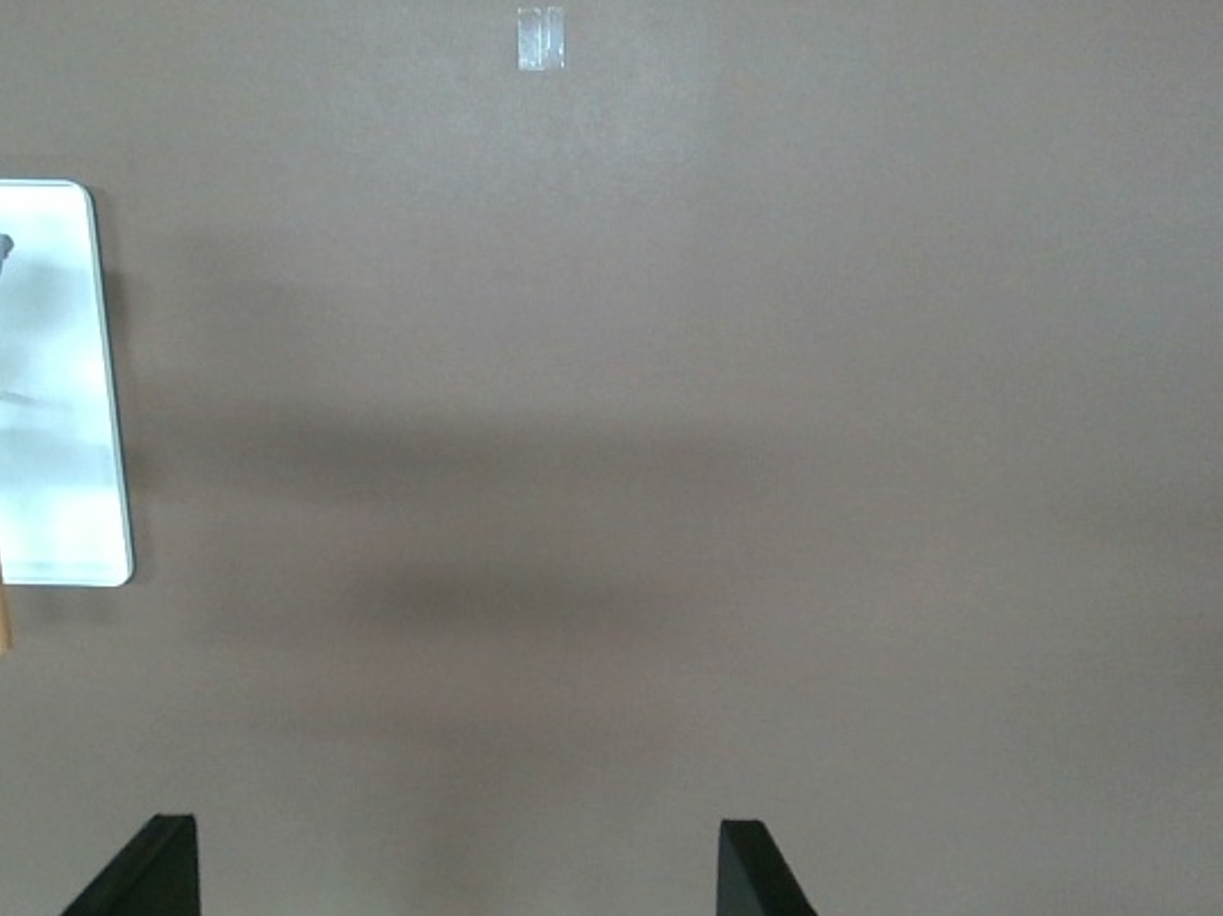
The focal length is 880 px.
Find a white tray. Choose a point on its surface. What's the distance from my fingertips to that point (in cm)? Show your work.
Where the fingertips would meet: pixel (463, 836), depth ≈ 16.4 cm
White tray: pixel (39, 332), depth ≈ 50.9 cm
Forward = object depth − fingertip depth = 50.9 − 16.4 = 34.5 cm
Right of the fingertips ≈ -26.8 cm
Down from the fingertips ≈ -16.1 cm
Straight-line distance = √(forward² + right² + down²) = √(34.5² + (-26.8)² + (-16.1)²) = 46.6 cm
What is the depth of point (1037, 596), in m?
0.550
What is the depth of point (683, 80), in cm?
46.9
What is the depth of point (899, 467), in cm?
52.7
